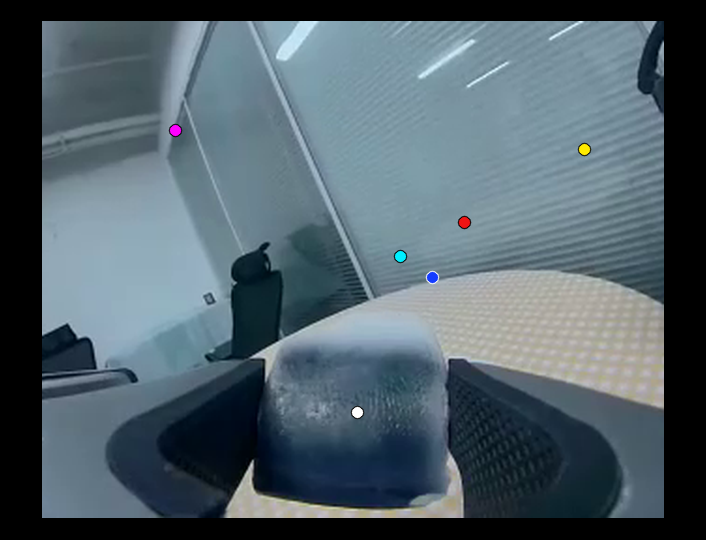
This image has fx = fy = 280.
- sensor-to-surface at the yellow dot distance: 47.7cm.
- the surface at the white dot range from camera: 9.4cm.
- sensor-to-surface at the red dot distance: 76.1cm.
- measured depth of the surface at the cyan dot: 97.9cm.
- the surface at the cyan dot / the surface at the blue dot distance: 13.2cm.
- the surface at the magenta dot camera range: 200.3cm.
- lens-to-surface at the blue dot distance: 92.4cm.
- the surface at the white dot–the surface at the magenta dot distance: 272.4cm.
